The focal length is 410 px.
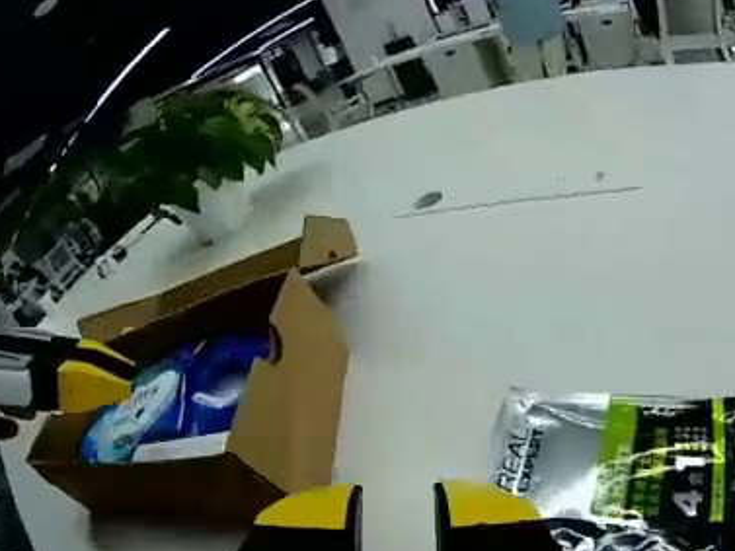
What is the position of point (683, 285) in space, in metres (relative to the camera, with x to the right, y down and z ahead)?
(0.222, 0.003, 0.229)

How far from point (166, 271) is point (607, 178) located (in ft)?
2.60

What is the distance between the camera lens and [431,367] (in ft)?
0.92

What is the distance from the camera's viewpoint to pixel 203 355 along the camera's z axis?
310 mm

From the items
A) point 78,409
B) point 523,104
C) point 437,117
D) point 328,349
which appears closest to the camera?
point 78,409

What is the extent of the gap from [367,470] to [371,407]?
50 mm

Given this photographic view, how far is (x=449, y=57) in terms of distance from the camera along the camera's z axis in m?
2.76

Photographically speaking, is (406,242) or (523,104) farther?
(523,104)

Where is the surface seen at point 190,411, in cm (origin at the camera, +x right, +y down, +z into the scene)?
(-13.0, 9.6, 26.6)

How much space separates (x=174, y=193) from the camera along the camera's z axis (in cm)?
61.3

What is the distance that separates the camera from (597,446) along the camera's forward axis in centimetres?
17.6

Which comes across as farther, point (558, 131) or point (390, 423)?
point (558, 131)

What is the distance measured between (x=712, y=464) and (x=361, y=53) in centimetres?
580.7

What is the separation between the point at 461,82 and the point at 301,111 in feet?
8.60

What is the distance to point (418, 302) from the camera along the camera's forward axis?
0.35 meters

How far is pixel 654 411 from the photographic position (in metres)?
0.17

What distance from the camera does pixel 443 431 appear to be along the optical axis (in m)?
0.23
